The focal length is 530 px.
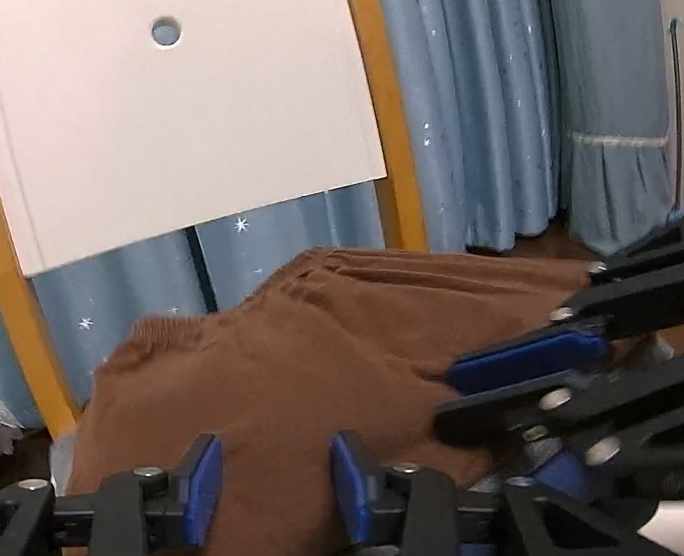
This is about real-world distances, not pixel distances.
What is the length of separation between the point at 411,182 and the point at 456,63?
4.124 feet

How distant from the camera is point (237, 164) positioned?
1.358 ft

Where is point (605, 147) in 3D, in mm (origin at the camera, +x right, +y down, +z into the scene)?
(902, -454, 1601)

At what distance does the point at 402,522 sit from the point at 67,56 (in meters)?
0.400

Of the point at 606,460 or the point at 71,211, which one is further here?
the point at 71,211

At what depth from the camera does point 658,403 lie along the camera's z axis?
3.88 inches

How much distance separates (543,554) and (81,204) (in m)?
0.396

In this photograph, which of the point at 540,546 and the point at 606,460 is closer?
the point at 540,546

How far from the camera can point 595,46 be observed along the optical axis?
1.467m

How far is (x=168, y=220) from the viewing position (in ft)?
1.324

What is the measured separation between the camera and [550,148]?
1.803 metres

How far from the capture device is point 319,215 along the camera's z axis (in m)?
1.366

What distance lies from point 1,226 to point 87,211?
0.071 meters

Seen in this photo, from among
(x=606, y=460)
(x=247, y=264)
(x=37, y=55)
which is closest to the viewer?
(x=606, y=460)

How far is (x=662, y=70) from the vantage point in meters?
1.498

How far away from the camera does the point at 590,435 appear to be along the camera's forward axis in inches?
4.21

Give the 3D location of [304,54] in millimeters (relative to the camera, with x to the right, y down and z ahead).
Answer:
(-27, -184, 408)
